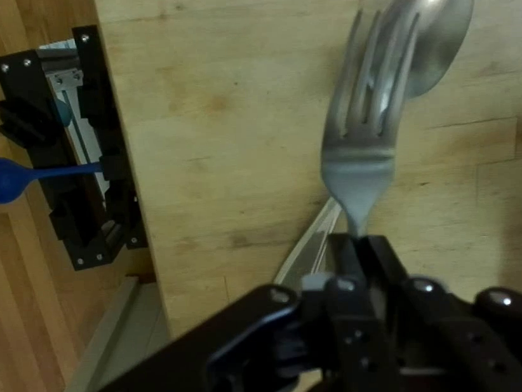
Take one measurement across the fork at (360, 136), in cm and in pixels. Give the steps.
Real span: about 7.0 cm
Endpoints: (347, 222), (379, 27)
Span in the image = sqrt((379 - 347)^2 + (222 - 27)^2) = 198 px
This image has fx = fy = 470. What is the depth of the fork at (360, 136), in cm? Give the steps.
Depth = focal length * real span / span in the image = 470 * 7.0 / 198 = 16.6 cm
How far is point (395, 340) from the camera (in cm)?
13.0
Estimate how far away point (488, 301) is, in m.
0.118
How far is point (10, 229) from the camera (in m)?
1.184
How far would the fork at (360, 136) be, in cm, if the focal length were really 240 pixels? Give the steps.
Depth = focal length * real span / span in the image = 240 * 7.0 / 198 = 8.5 cm
